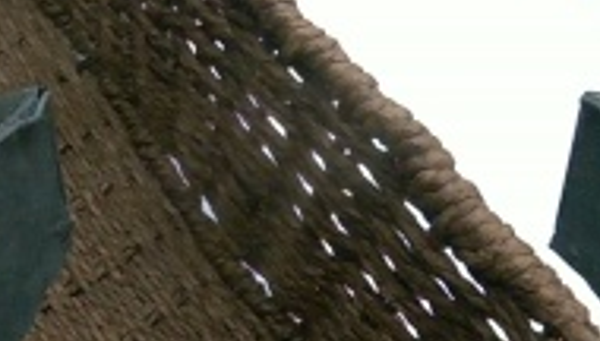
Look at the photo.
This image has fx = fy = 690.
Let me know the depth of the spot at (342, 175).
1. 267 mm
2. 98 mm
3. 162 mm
3
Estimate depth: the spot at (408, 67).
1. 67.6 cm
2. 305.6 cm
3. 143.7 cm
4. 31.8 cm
4
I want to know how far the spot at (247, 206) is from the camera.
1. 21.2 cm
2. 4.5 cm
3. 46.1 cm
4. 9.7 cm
1
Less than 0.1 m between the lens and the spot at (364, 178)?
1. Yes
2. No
2
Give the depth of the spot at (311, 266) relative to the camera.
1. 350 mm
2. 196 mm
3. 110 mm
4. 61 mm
2
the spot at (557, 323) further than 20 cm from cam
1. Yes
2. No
2
